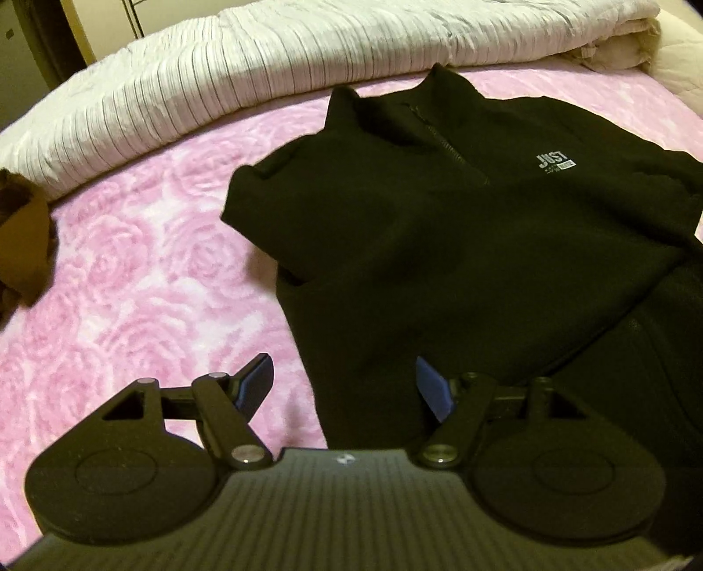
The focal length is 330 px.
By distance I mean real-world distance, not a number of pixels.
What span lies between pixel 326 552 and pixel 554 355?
0.549 ft

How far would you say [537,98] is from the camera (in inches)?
13.23

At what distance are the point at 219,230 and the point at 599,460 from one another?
0.286m

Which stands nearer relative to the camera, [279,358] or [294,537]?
[294,537]

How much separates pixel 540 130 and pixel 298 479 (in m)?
0.392

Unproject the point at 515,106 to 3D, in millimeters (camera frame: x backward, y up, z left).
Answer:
(-328, 225, -211)

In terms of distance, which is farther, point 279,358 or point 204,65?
point 204,65

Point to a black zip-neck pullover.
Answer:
(462, 229)

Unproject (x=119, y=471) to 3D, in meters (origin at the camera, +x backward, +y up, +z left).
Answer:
(-0.046, -0.038, 0.047)

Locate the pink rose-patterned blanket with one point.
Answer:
[145,281]

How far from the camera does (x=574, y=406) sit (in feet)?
0.233

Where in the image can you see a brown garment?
[24, 246]

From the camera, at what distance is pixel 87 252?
0.275m

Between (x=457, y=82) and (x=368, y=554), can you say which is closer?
(x=368, y=554)

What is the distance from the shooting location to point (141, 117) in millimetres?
307

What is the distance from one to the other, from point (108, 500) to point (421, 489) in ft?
0.196

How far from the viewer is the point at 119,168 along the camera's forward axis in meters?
0.345

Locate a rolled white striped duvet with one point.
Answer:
[264,70]

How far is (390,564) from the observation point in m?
0.035

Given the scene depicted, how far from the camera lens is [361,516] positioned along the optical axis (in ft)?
0.148

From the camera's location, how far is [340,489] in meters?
0.052
